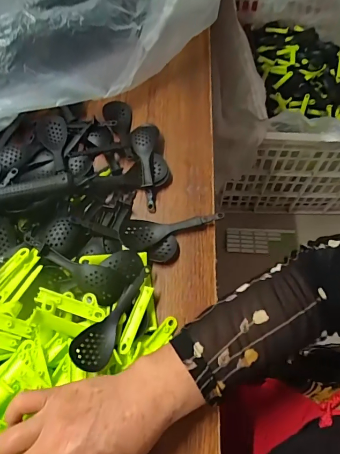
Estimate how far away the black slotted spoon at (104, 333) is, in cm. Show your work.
Edges: (148, 271), (69, 352)
Real size parallel to the image plane ≈ 12.1 cm
Size in the image = √((148 − 69)² + (352 − 271)²) = 113 px
Focal length ≈ 350 px
Distance = focal length × real size / size in the image = 350 × 12.1 / 113 = 37.5 cm
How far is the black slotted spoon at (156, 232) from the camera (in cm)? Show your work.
Edges: (121, 225), (222, 218)
Real size parallel to the image plane ≈ 12.4 cm
Size in the image = √((222 − 121)² + (225 − 218)²) = 101 px
Distance = focal length × real size / size in the image = 350 × 12.4 / 101 = 43.0 cm
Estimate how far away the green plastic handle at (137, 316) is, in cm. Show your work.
Edges: (148, 286), (120, 354)
Real size parallel to the image plane ≈ 8.0 cm
Size in the image = √((148 − 120)² + (354 − 286)²) = 74 px
Distance = focal length × real size / size in the image = 350 × 8.0 / 74 = 37.8 cm
